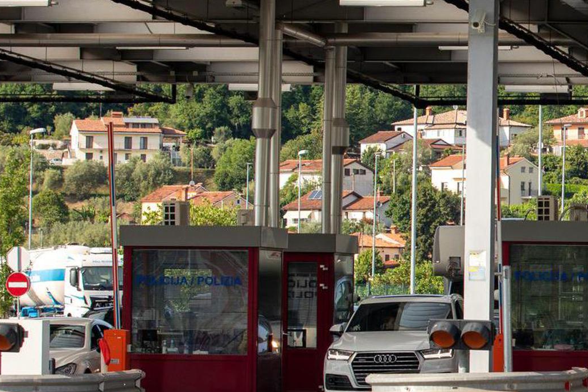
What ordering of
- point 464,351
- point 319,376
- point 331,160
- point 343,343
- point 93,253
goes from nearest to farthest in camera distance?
1. point 464,351
2. point 343,343
3. point 319,376
4. point 331,160
5. point 93,253

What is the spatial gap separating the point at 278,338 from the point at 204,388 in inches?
68.2

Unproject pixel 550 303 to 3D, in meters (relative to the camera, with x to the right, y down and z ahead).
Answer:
(3.90, 1.63, 23.16)

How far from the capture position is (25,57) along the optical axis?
33.4 metres

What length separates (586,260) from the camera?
23.1m

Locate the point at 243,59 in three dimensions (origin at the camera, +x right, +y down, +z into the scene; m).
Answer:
(-1.18, -3.18, 35.57)

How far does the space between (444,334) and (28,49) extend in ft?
67.6

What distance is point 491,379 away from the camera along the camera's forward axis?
647 inches

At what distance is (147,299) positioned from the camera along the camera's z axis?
23.3m

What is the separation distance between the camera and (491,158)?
18.9m

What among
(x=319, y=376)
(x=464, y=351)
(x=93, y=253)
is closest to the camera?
(x=464, y=351)

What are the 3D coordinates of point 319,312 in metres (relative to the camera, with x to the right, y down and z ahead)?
(0.46, 2.09, 27.36)

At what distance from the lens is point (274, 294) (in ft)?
79.2

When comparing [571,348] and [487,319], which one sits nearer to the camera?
[487,319]

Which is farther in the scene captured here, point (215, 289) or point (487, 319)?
point (215, 289)

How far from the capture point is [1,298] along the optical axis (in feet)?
214

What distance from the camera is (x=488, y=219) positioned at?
18.9 meters

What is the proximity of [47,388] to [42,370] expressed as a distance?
77cm

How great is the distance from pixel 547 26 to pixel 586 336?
8.51 metres

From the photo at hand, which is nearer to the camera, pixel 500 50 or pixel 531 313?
pixel 531 313

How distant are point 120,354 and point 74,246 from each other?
4988cm

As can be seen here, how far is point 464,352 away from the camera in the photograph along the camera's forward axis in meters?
16.7

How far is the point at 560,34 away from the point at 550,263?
8763mm
